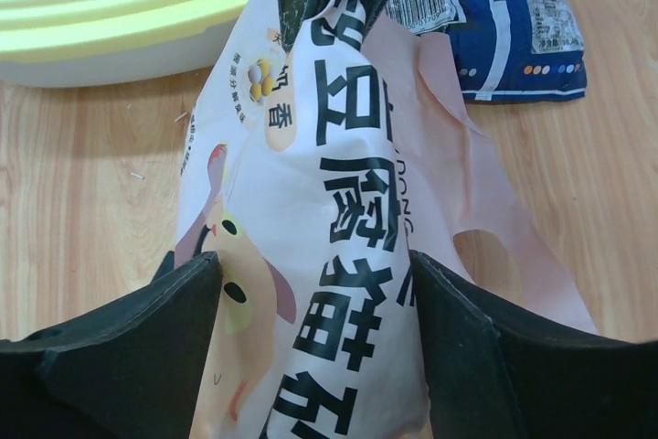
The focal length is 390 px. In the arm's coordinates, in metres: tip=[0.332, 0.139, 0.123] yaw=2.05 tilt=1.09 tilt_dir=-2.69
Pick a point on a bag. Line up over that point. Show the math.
Bag: pixel (311, 200)
Going straight down, the gripper lands at: (295, 264)
Gap right in the image: about 0.005 m
Gap up in the image: about 0.016 m
Image right, in the arm's axes = (cos(yaw), sin(yaw)) = (cos(2.05), sin(2.05)) = (-0.461, 0.887)
Image up, in the arm's axes = (-sin(yaw), cos(yaw)) = (-0.887, -0.461)
Move = gap right * image right + gap up * image up = 0.005 * (-0.461, 0.887) + 0.016 * (-0.887, -0.461) = (-0.016, -0.003) m
Target = tip + move = (0.332, 0.139) + (-0.016, -0.003) = (0.316, 0.136) m
Length of the move = sqrt((-0.016)^2 + (-0.003)^2) = 0.016 m
Lined up before moving (within 0.02 m)? 0.016 < 0.02, so yes
